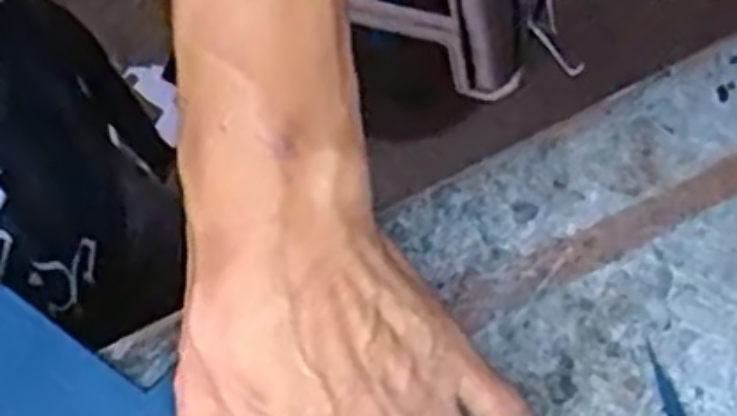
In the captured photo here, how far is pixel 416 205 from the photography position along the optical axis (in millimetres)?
419

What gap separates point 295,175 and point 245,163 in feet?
0.05

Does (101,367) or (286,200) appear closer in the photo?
(286,200)

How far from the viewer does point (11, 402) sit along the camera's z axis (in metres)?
0.40

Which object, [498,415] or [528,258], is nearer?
[498,415]

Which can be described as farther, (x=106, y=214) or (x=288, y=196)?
(x=106, y=214)

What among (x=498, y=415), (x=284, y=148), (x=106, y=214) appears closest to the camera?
(x=284, y=148)

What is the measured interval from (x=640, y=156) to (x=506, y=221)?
6.3 centimetres

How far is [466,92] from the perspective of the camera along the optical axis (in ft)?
4.57

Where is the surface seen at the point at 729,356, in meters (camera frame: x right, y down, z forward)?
(0.143, 0.059, 0.393)

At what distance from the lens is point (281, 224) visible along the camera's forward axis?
0.31 metres

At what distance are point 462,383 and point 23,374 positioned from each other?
17.3 centimetres

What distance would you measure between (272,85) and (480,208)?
14.0 centimetres

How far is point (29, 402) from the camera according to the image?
1.304ft

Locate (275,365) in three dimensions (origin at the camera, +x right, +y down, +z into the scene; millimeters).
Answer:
(-28, 48, 316)

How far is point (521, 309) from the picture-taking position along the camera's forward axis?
406mm

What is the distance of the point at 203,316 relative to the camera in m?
0.32

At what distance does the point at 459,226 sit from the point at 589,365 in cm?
7.7

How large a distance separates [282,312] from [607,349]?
0.15 m

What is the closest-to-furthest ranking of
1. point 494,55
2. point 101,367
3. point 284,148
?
point 284,148 → point 101,367 → point 494,55

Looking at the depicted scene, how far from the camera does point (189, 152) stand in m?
0.31

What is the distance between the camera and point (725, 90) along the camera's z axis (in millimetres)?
425

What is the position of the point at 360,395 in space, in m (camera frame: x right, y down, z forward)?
(-0.002, 0.059, 0.320)
